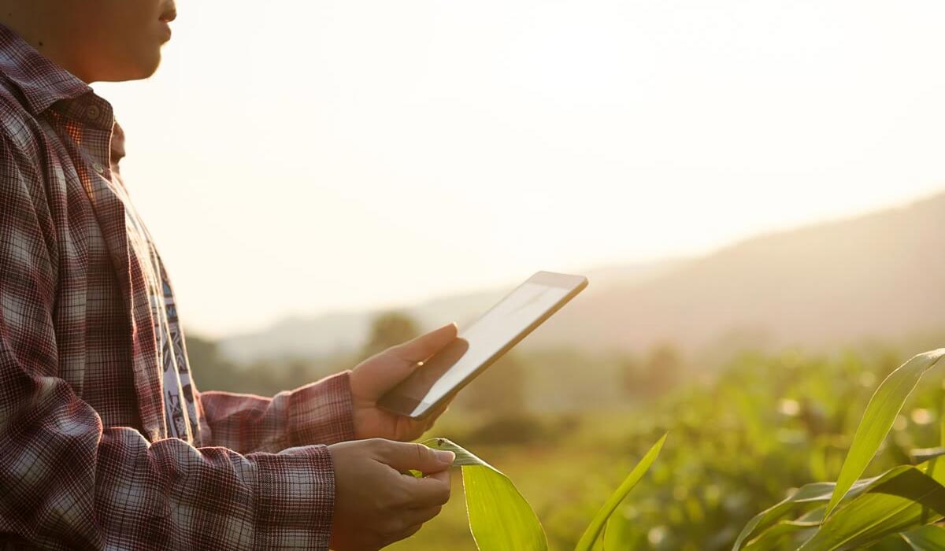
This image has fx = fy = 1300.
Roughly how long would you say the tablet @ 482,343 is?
I'd put the tablet @ 482,343 at 185 mm.
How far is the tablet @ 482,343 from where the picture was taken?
1038 mm from the camera.
